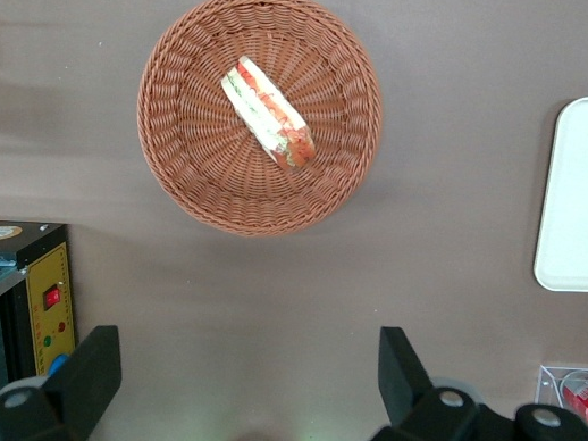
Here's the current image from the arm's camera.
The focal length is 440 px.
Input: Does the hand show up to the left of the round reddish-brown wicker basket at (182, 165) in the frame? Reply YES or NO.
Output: NO
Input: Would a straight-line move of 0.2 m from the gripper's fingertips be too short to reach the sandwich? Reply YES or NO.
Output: YES
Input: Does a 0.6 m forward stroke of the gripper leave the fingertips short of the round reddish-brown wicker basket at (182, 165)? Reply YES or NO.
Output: NO
